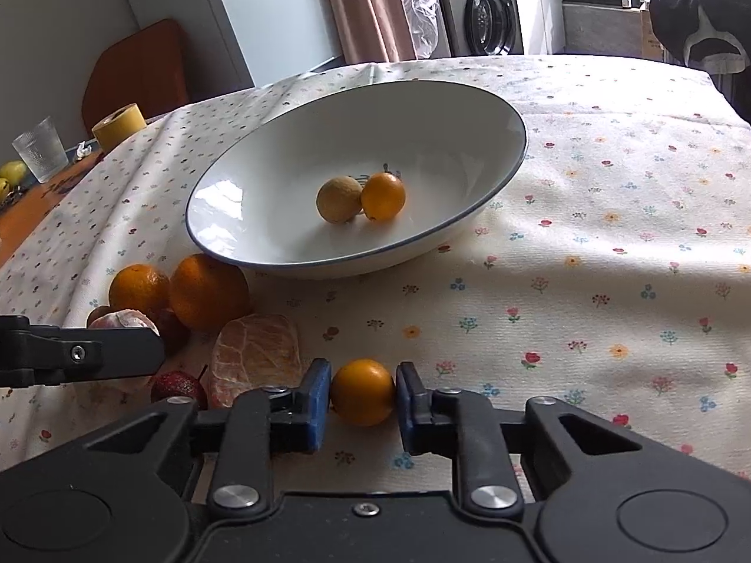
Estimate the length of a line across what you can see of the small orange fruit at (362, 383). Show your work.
True span ≈ 2.0 cm
Opposite edges: (362, 359), (362, 426)
Span in pixels = 426 - 359 = 67 px
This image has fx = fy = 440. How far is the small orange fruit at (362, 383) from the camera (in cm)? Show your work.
Depth = focal length · true span / span in pixels = 440 · 2.0 / 67 = 13.1 cm
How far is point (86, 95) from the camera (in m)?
1.128
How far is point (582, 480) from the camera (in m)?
0.056
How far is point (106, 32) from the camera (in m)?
1.107
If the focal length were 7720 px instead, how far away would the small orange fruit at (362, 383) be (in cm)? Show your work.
Depth = focal length · true span / span in pixels = 7720 · 2.0 / 67 = 230.4 cm
